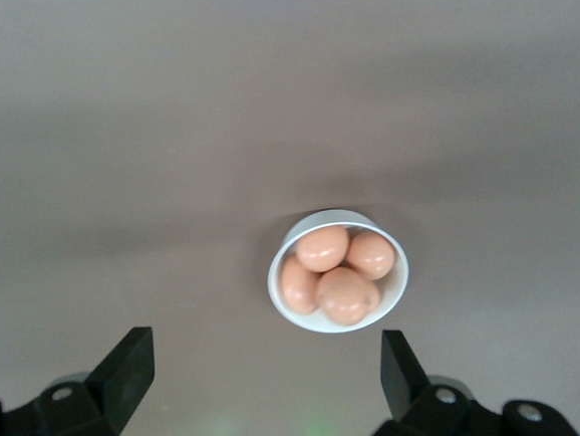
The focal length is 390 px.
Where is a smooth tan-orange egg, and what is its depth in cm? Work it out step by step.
Location: (299, 282)
Endpoints: (298, 312), (300, 264)
Apparent span = √((300 - 298)² + (312 - 264)²) = 48 px
Physical span ≈ 4.2 cm
Distance = focal length · physical span / apparent span = 390 · 4.2 / 48 = 34.1 cm
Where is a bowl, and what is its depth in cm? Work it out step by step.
Location: (392, 284)
Endpoints: (281, 244), (395, 304)
Apparent span = √((395 - 281)² + (304 - 244)²) = 129 px
Physical span ≈ 11.6 cm
Distance = focal length · physical span / apparent span = 390 · 11.6 / 129 = 35.1 cm
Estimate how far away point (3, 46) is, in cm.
28.6
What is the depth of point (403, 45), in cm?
29.7
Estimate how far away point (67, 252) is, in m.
0.364
